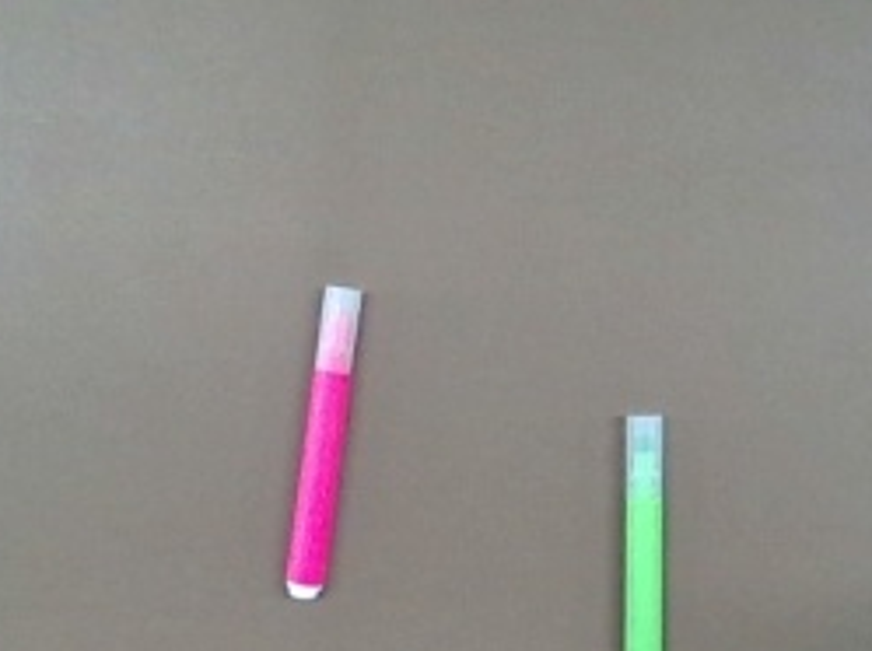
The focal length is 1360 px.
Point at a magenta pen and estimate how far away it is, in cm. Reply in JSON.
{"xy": [344, 306], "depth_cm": 57.0}
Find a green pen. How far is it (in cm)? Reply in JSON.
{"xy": [642, 474], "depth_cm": 57.9}
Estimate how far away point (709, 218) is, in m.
0.569
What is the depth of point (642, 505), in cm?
58.0
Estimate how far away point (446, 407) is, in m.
0.579
